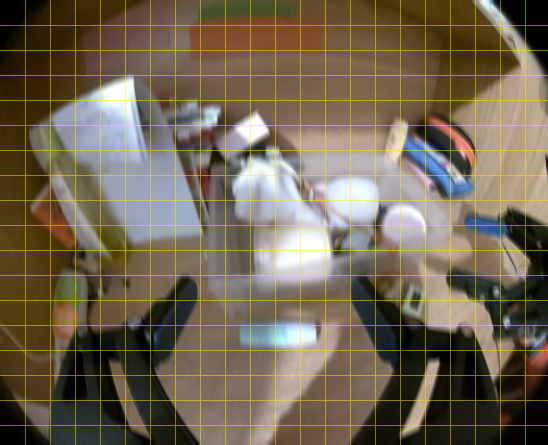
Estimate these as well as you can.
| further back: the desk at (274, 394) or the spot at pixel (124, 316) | the spot at pixel (124, 316) |
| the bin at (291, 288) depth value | 179 mm |
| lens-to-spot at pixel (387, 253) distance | 169 mm |
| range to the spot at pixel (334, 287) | 206 mm |
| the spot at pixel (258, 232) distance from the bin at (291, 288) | 56 mm |
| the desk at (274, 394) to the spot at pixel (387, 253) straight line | 164 mm |
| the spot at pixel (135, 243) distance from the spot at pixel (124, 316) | 117 mm |
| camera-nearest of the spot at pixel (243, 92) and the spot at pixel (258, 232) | the spot at pixel (258, 232) |
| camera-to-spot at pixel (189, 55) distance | 214 mm |
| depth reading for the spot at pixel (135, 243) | 267 mm |
